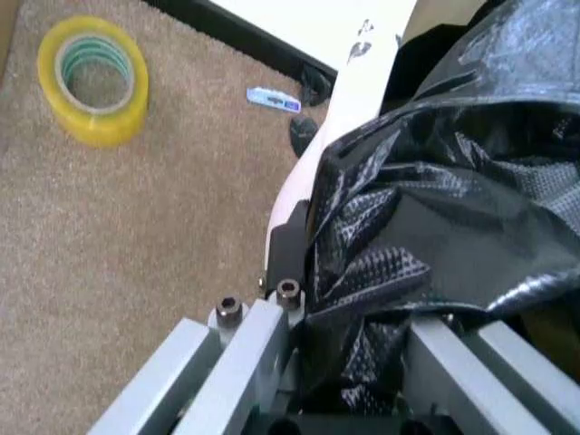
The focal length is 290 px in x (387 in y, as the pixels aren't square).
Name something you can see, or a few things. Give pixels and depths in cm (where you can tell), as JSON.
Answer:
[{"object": "yellow tape roll", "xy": [94, 81], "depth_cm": 41.0}, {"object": "garbage bag", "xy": [435, 200]}]

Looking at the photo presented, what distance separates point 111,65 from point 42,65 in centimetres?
8.4

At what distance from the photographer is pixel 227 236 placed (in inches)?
18.16

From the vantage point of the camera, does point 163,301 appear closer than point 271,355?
No

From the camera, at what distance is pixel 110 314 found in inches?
14.59

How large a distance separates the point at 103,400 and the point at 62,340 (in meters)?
0.07

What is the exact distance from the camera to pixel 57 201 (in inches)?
14.54

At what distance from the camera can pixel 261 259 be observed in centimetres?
47.6

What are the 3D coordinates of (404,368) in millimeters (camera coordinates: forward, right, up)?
(81, 32, -31)

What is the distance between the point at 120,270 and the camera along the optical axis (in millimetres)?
387

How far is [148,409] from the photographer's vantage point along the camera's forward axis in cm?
6.2

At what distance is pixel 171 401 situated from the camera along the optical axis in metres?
0.07

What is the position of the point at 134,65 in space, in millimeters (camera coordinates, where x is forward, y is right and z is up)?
(403, -214, 160)

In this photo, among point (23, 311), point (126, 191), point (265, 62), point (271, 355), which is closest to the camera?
point (271, 355)

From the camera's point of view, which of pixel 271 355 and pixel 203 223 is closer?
pixel 271 355

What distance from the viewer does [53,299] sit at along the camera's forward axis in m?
0.35

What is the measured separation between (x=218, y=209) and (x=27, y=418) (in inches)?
11.24

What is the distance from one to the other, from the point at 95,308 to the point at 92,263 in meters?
0.04
